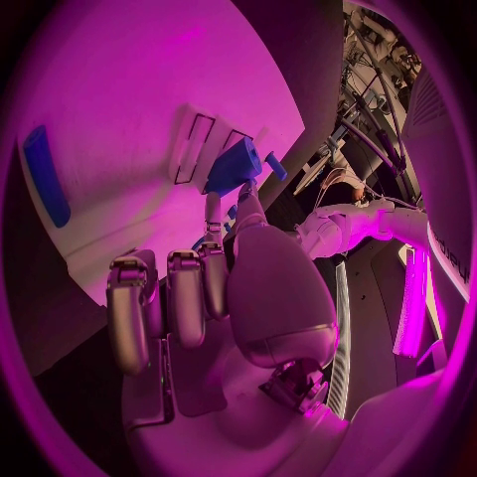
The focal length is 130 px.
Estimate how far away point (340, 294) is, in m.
1.887
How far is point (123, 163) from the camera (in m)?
0.071
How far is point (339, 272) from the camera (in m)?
2.219
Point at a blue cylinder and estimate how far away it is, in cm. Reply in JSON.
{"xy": [240, 163], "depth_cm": 11.3}
